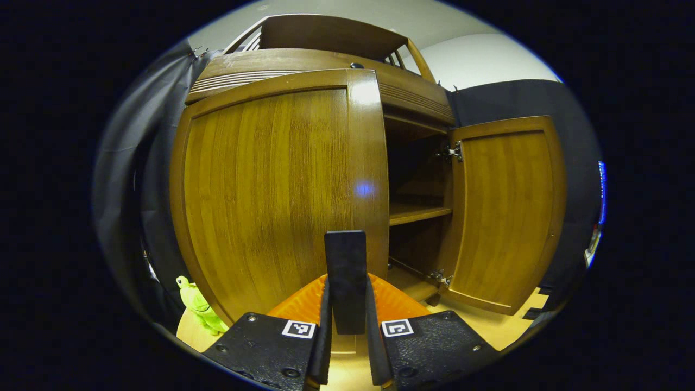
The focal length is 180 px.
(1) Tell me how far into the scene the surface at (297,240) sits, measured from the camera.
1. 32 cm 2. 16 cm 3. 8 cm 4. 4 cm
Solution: 2. 16 cm
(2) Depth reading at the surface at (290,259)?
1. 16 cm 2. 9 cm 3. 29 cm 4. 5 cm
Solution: 1. 16 cm
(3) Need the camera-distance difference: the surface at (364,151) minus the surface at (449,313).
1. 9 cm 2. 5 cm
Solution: 1. 9 cm
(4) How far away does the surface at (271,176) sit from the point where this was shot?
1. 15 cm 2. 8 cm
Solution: 1. 15 cm
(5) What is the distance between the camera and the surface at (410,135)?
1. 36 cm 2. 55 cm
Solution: 1. 36 cm
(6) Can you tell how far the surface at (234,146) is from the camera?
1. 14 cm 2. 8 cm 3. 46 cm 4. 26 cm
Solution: 1. 14 cm
